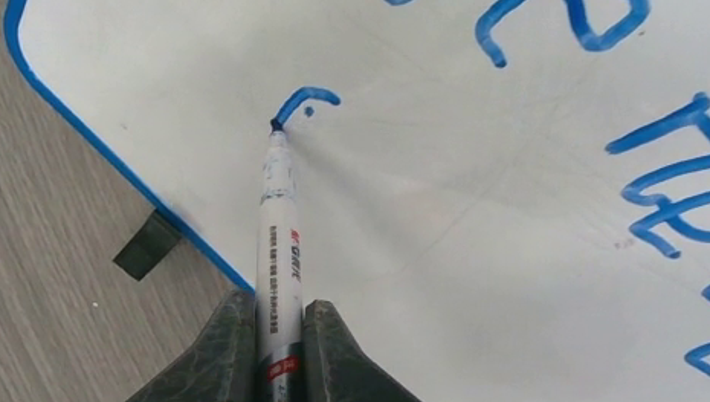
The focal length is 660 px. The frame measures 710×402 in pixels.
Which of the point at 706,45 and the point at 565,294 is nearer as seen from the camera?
the point at 706,45

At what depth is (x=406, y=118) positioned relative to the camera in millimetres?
167

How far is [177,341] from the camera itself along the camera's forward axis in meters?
0.264

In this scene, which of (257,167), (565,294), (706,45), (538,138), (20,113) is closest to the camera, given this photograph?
(706,45)

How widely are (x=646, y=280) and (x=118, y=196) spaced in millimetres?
189

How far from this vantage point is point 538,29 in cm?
13.9

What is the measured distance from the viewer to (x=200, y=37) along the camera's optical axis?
0.180 m

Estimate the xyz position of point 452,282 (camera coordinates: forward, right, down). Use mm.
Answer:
(196, 28, 24)

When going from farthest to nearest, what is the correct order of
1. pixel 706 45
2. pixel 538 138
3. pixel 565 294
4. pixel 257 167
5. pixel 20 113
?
pixel 20 113 > pixel 257 167 > pixel 565 294 > pixel 538 138 > pixel 706 45

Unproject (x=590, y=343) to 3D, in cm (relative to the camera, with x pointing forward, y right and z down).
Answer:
(18.6, 6.4, 3.9)

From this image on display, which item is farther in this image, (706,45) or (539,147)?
(539,147)

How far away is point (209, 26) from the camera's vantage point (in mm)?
177

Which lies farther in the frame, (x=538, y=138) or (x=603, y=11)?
(x=538, y=138)

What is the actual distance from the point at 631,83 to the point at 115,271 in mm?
199

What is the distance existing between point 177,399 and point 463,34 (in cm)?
9.8

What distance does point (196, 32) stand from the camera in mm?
180

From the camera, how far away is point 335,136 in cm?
18.1

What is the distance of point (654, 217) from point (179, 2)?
0.423 feet

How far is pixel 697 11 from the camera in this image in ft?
0.408

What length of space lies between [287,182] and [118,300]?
5.08 inches

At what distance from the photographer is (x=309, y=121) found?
0.597 ft

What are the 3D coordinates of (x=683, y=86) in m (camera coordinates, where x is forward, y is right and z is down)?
(0.133, 0.063, -0.022)

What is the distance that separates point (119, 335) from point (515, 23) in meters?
0.196
